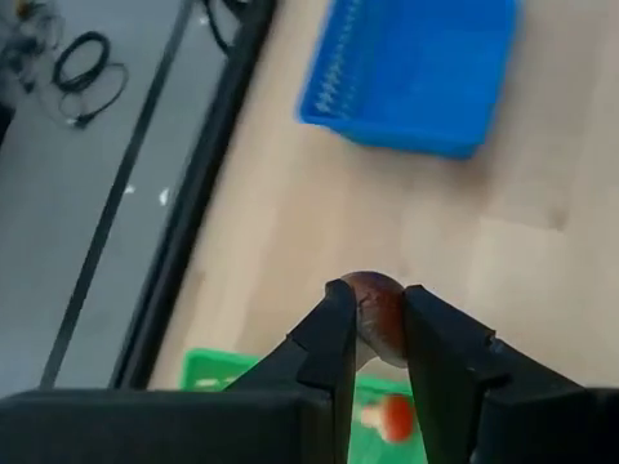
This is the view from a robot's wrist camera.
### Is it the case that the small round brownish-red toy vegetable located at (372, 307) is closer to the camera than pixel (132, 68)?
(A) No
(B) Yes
B

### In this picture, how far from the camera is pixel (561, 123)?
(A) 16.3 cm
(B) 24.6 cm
B

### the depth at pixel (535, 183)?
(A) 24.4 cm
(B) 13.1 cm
A

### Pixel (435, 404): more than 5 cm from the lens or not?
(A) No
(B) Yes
B

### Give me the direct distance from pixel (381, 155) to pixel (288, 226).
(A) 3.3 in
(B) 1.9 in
A

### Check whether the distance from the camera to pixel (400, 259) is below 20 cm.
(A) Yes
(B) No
B

